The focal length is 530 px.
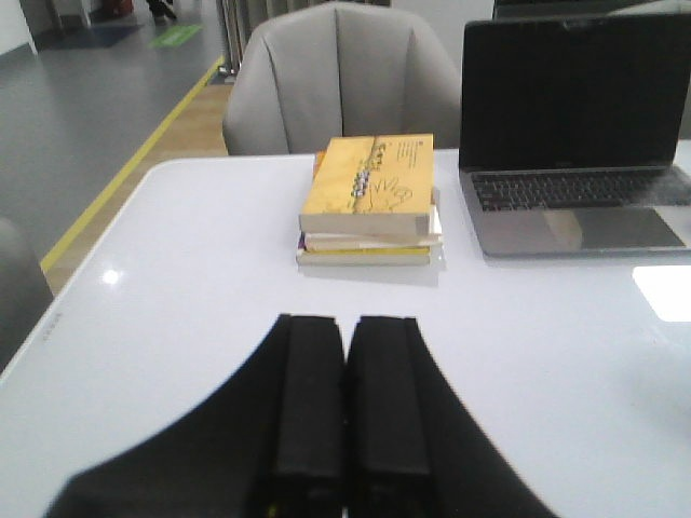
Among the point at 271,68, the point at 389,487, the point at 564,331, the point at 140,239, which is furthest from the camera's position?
the point at 271,68

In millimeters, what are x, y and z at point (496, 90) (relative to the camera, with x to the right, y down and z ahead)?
(202, -195, 716)

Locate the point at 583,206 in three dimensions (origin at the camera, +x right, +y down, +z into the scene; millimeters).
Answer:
(296, -35, 666)

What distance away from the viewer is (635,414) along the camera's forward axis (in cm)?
42.7

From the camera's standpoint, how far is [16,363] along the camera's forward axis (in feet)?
1.662

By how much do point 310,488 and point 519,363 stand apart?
0.443m

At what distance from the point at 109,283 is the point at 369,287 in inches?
11.55

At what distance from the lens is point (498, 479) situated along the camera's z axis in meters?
0.070

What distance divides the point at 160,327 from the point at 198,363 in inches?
2.76

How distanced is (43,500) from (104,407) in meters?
0.084

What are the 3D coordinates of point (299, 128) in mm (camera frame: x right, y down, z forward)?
(-96, -218, 1090)

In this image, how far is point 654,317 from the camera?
20.22 inches

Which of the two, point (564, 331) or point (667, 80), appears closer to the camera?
point (564, 331)

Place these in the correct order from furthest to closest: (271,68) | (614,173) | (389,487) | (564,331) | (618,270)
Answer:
(271,68) → (614,173) → (618,270) → (564,331) → (389,487)

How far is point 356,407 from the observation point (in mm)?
84

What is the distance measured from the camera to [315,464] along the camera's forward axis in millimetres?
72

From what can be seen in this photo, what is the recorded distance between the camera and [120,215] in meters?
0.723

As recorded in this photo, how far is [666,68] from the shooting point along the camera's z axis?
69.9 centimetres

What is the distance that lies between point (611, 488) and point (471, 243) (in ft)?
1.007

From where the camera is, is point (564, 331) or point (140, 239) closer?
point (564, 331)

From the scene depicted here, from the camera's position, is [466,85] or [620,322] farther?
[466,85]

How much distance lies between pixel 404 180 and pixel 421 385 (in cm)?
54.8

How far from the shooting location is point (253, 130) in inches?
39.95
